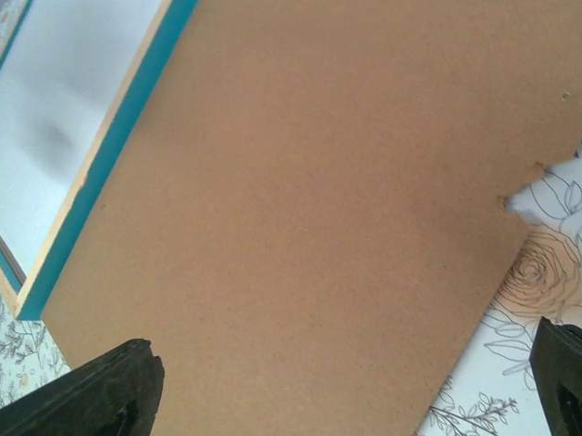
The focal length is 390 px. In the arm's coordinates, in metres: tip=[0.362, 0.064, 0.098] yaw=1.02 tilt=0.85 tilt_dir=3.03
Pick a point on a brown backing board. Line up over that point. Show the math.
Brown backing board: at (300, 241)
Where the gripper would land: (437, 353)
Error right in the image ≈ -0.072 m
Error up in the image ≈ 0.059 m
Image right, in the arm's axes = (cos(yaw), sin(yaw)) = (cos(1.02), sin(1.02)) = (0.523, 0.852)
Image up, in the arm's axes = (-sin(yaw), cos(yaw)) = (-0.852, 0.523)
Move = error right × image right + error up × image up = -0.072 × (0.523, 0.852) + 0.059 × (-0.852, 0.523) = (-0.088, -0.030) m
Target = tip + move = (0.362, 0.064) + (-0.088, -0.030) = (0.274, 0.034) m
Length of the move = √((-0.088)² + (-0.030)²) = 0.093 m
Lined up to begin with (within 0.02 m)? 0.093 ≥ 0.02, so no
